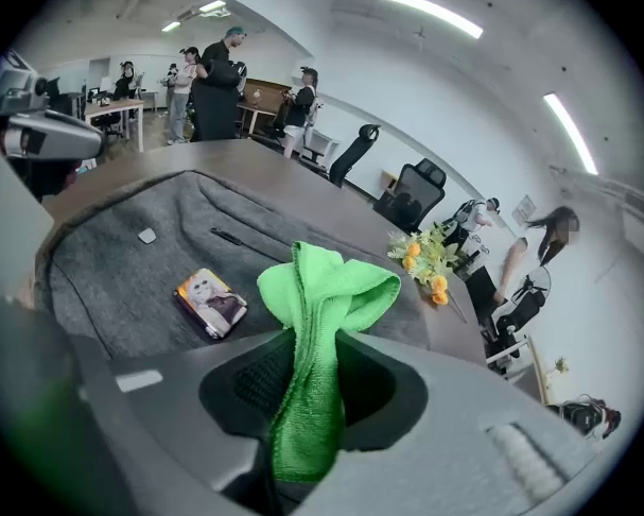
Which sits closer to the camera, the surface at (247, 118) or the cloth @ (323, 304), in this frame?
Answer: The cloth @ (323, 304)
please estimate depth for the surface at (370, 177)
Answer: Around 2.97 m
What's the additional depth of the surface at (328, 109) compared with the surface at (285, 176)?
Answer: Around 1.99 m
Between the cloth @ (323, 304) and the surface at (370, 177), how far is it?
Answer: Around 3.46 m
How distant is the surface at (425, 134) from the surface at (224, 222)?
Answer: Around 3.43 m
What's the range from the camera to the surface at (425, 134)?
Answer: Around 2.08 m
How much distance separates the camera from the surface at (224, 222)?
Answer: Around 0.19 m
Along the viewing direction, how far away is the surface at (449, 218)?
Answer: Around 2.71 m
